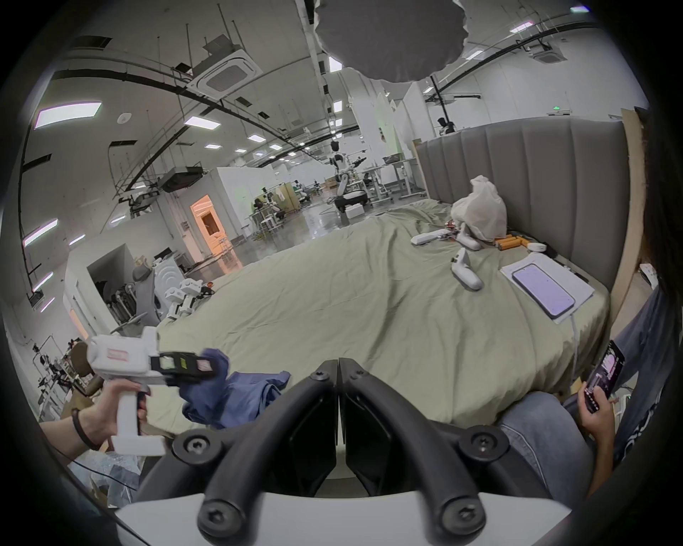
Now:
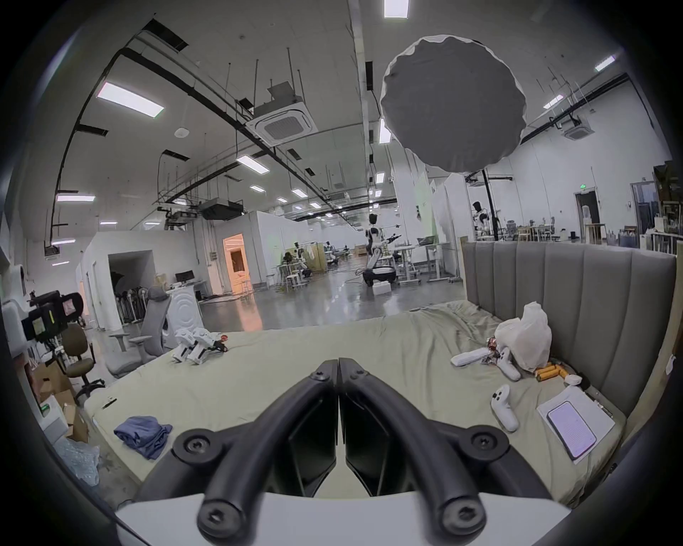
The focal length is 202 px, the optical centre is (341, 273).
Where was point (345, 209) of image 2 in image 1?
[308, 144]
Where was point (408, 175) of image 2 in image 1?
[366, 99]
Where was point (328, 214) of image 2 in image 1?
[291, 154]
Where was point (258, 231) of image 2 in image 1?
[222, 188]
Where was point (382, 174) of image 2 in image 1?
[340, 102]
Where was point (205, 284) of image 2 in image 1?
[185, 255]
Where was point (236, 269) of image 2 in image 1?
[211, 232]
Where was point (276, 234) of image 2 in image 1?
[241, 185]
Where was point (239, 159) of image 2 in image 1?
[187, 122]
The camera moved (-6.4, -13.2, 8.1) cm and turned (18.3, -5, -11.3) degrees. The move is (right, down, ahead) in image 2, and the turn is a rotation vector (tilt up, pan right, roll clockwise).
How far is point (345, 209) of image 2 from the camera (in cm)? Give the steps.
In image 1: (308, 144)
Lens distortion: too large to triangulate
Depth ~ 761.2 cm
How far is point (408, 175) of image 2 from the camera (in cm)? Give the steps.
In image 1: (366, 99)
Lens distortion: too large to triangulate
Depth ~ 565.9 cm
